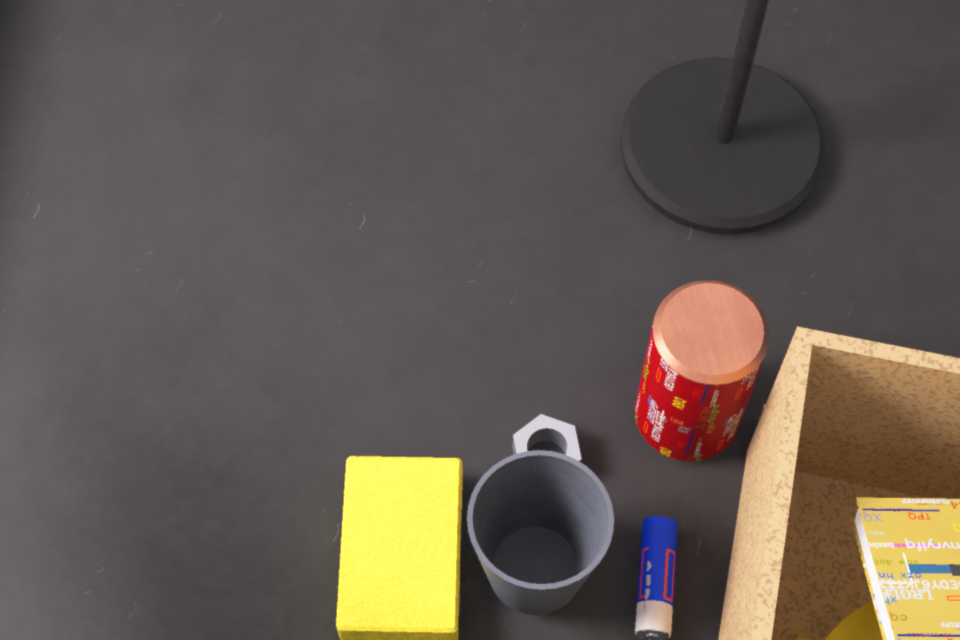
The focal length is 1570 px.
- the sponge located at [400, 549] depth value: 91.5 centimeters
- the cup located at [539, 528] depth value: 95.1 centimeters
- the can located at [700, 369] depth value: 87.0 centimeters
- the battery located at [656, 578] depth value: 91.9 centimeters
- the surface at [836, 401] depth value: 87.5 centimeters
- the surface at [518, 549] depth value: 94.5 centimeters
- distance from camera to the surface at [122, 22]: 113.0 centimeters
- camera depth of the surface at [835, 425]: 90.1 centimeters
